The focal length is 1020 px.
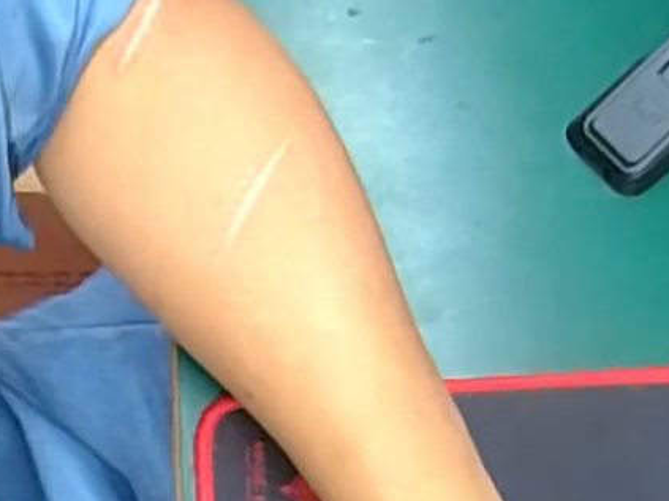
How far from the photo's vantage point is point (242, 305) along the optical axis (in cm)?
32.0

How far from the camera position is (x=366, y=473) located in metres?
0.301

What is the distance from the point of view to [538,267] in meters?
0.401

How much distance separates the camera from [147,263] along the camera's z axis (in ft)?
1.074

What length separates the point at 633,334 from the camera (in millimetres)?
387

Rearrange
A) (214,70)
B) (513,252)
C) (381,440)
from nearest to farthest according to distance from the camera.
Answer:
1. (381,440)
2. (214,70)
3. (513,252)

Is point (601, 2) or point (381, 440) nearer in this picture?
point (381, 440)

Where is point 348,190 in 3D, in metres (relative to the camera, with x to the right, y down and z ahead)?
(0.005, -0.020, 0.339)

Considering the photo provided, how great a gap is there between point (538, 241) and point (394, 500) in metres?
0.147

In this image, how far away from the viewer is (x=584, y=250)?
0.404 m

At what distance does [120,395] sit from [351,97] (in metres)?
0.206

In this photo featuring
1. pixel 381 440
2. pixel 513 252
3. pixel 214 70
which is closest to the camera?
pixel 381 440

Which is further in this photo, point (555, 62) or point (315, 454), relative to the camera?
point (555, 62)

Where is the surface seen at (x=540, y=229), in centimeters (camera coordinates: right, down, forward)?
(8.3, -0.8, 40.7)

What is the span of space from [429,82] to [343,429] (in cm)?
18.0

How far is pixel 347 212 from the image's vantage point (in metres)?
0.334

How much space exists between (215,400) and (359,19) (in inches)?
6.88

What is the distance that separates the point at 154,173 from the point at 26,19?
58mm

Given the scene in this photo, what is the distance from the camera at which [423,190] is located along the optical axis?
1.351 ft

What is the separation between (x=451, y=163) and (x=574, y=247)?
0.061m

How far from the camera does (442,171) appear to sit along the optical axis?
1.365 ft

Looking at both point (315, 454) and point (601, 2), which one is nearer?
point (315, 454)

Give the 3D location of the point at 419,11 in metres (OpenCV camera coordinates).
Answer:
(0.037, -0.103, 0.439)
